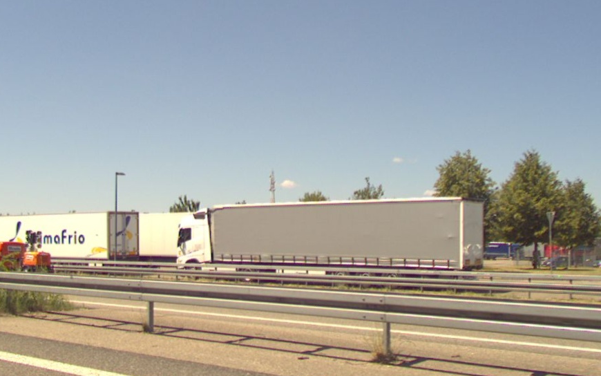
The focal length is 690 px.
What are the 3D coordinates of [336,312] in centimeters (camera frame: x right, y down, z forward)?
(41, 142, 819)

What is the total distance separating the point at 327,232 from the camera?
3342 cm

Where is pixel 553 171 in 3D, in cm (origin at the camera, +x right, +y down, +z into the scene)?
(1725, -98, 5064)

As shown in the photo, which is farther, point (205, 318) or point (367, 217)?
point (367, 217)

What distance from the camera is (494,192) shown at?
4508 centimetres

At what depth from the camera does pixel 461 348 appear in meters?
9.47

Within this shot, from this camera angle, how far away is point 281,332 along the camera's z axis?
34.7 ft

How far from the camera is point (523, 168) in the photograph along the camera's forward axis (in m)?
51.3

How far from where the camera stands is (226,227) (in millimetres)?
36768

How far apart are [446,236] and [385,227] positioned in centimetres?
281

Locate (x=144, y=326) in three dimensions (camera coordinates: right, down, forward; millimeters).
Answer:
(-2597, 2259, 11220)

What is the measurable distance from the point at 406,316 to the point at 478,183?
124 feet

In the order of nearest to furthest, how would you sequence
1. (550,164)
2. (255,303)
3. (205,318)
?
(255,303)
(205,318)
(550,164)

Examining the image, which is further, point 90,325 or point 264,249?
point 264,249

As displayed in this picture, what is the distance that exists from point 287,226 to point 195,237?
6124mm

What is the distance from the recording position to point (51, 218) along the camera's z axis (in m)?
45.0

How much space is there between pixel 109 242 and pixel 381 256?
18.3 metres

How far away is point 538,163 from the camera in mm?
51472

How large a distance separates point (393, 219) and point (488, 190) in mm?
14612

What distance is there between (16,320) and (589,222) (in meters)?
60.6

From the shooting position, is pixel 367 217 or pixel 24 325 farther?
pixel 367 217

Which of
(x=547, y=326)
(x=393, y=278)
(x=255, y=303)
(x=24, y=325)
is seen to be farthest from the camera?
(x=393, y=278)

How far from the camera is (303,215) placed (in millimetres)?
34122
